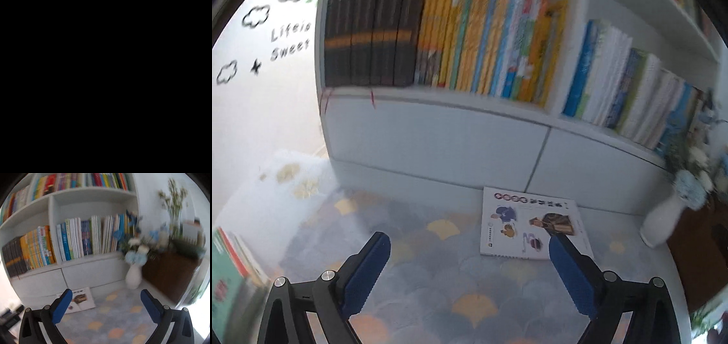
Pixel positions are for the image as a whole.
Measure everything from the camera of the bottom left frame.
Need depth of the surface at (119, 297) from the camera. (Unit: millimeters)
Approx. 367mm.
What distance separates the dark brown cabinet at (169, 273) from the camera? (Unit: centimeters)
Approx. 33.1cm.
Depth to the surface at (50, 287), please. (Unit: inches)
Approx. 16.0in.
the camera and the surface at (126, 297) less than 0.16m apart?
No.
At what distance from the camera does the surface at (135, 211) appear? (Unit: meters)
Approx. 0.423m.
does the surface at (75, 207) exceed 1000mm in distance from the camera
No.
